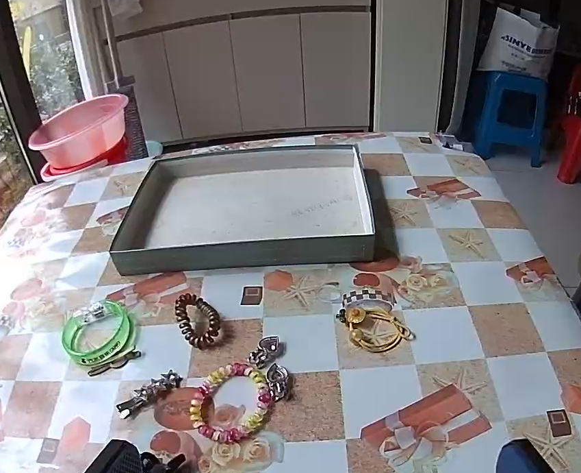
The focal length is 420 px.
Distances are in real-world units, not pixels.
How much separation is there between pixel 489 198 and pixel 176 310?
43.1 cm

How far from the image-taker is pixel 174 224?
0.525m

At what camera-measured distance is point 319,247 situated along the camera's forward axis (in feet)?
1.420

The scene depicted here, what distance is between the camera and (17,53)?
1229 millimetres

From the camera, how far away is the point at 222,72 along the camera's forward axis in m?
1.762

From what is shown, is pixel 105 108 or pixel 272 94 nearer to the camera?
pixel 105 108

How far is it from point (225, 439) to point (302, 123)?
1767 mm

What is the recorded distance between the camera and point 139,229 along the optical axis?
1.703ft

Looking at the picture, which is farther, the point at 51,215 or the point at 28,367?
the point at 51,215

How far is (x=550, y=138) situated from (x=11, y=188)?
2.388 metres

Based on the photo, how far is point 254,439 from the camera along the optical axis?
0.966 ft

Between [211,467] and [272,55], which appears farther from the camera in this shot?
[272,55]

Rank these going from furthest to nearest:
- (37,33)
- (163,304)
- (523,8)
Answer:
(523,8), (37,33), (163,304)

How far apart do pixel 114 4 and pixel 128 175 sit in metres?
1.339

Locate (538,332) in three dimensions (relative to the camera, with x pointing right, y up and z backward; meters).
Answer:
(0.241, -0.084, -0.350)

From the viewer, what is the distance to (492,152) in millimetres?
1846

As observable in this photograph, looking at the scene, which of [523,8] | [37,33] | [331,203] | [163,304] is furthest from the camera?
[523,8]

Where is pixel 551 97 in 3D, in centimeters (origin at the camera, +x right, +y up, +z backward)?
(124.3, 75.4, -171.7)

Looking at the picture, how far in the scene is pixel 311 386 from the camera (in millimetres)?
329

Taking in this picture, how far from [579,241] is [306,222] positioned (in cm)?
134.6

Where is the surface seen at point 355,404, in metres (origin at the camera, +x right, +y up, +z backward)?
(0.051, -0.132, -0.312)

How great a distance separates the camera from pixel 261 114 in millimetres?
1890

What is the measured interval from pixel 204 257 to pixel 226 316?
3.00 inches
